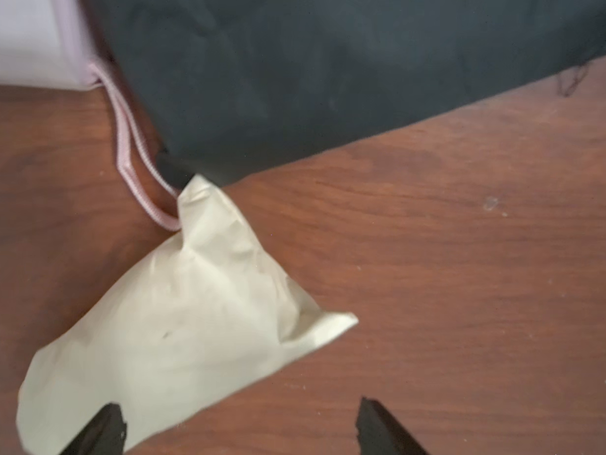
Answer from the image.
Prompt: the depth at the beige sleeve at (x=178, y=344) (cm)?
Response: 11.6

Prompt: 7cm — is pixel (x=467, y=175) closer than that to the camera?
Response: no

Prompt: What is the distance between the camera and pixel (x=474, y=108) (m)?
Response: 0.139

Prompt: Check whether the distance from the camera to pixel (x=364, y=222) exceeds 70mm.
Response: yes

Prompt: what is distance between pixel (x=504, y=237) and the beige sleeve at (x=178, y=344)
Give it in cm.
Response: 15.3

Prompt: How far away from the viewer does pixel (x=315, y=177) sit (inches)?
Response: 5.8

